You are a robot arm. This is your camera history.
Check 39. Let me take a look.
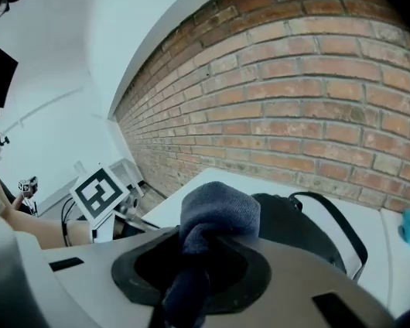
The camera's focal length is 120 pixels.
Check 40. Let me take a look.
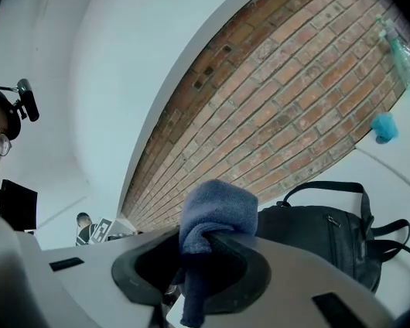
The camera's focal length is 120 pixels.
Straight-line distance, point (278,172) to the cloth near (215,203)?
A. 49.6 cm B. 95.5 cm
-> A.
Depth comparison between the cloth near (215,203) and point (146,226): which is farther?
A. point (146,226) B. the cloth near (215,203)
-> A.
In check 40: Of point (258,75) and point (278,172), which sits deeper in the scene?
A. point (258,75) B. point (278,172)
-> B.
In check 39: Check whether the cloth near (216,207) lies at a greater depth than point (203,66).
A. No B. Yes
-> A.
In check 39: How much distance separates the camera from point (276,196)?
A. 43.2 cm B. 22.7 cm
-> B.
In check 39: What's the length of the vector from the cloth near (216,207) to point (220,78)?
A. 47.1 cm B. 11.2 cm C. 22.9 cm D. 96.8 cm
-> A.
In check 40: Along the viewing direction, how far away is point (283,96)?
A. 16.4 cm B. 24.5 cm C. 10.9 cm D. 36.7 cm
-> D.
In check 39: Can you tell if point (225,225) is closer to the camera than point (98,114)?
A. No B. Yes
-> B.
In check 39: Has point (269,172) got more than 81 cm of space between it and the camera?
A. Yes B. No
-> B.
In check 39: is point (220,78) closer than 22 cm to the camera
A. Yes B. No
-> B.
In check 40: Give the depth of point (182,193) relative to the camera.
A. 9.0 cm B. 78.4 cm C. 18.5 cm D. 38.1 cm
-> B.
